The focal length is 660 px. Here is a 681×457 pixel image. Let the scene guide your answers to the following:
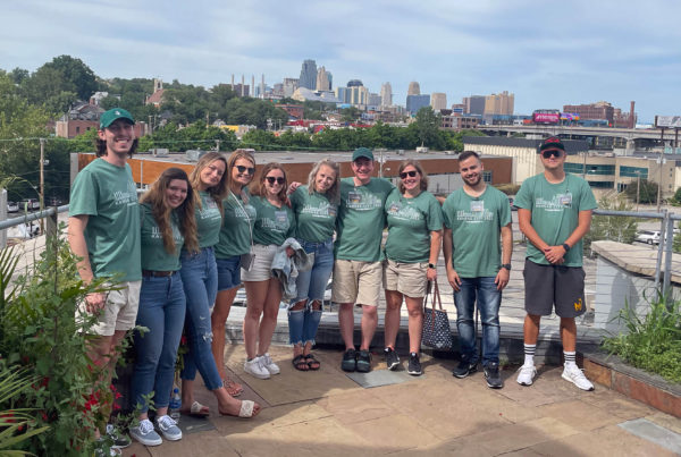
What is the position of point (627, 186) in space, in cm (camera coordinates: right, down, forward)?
(2944, -431, 6731)

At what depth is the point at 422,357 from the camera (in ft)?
17.4

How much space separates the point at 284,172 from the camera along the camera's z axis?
462 centimetres

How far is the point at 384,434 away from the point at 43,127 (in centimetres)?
6596

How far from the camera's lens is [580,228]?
466 centimetres

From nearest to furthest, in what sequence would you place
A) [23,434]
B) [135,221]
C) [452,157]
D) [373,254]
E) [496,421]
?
[23,434] < [135,221] < [496,421] < [373,254] < [452,157]

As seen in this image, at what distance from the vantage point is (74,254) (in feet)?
10.3

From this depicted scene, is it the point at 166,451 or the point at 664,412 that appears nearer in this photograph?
the point at 166,451

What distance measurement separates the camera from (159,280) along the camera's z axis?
3.58 m

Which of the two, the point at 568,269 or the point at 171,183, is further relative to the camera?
the point at 568,269

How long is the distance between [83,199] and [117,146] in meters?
0.35

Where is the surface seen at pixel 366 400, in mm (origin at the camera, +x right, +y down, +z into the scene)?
(170, 1146, 4352)

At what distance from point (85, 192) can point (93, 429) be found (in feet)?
3.73

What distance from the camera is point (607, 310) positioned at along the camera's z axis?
17.3 feet

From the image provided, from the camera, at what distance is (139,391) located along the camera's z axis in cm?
365

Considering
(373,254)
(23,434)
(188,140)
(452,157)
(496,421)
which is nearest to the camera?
(23,434)

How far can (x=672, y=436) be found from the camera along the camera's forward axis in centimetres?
392

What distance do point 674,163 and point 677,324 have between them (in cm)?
7419

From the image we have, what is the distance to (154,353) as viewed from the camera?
3.60m

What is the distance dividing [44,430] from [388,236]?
9.90ft

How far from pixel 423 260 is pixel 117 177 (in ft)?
7.79

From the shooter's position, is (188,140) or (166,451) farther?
(188,140)

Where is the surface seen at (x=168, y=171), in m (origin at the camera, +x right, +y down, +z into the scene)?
(-0.95, -0.31, 3.62)
